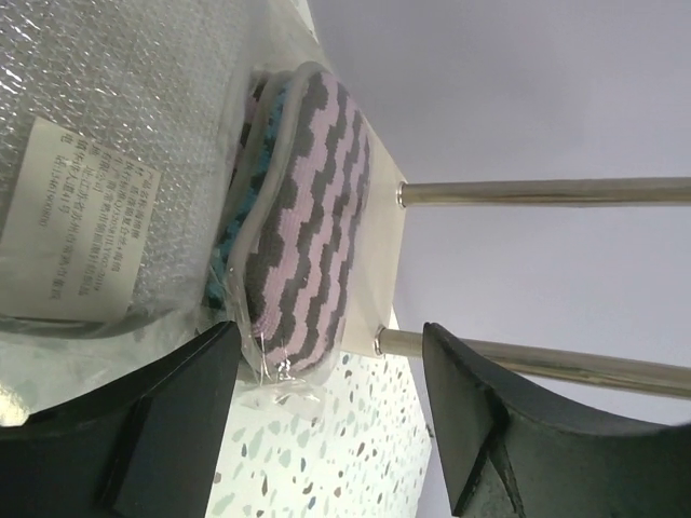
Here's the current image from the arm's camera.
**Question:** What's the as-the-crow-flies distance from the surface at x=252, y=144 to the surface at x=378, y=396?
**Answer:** About 50.2 centimetres apart.

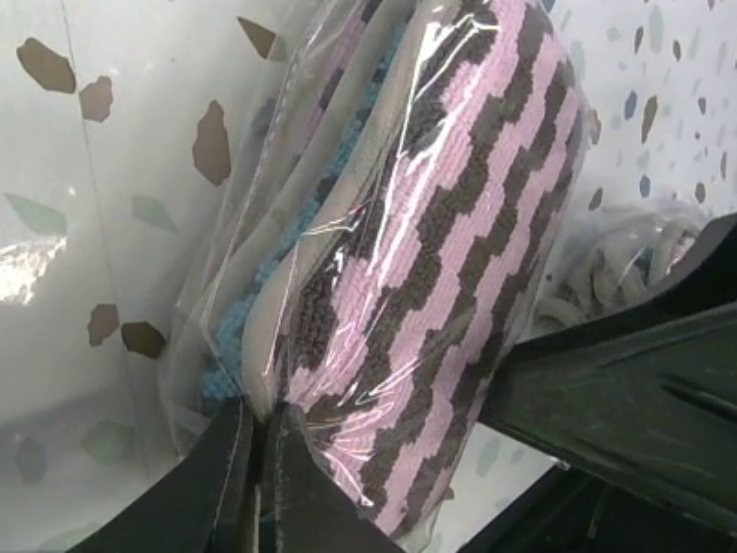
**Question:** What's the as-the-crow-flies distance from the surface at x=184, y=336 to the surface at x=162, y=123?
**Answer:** About 5.5 centimetres apart.

